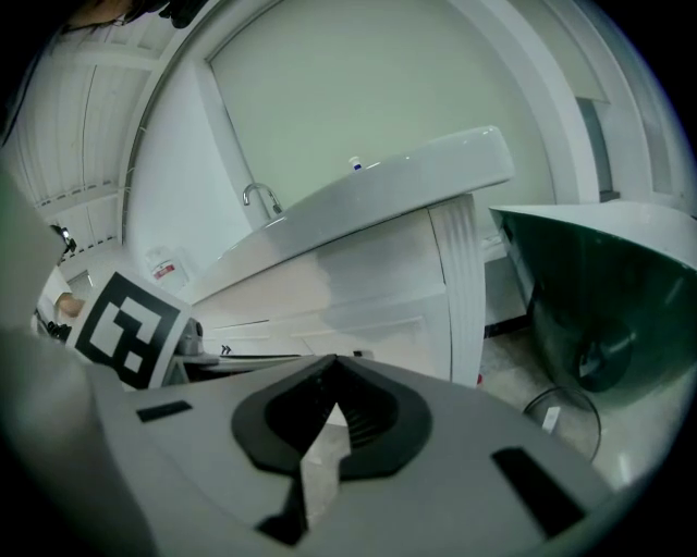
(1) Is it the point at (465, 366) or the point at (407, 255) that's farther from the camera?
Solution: The point at (465, 366).
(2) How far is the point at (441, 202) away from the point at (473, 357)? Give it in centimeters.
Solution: 23.5 cm.
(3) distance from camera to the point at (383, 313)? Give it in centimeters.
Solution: 20.1 cm.
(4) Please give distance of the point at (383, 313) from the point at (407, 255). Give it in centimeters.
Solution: 7.9 cm.
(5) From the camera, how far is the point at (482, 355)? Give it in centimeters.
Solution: 58.0 cm.
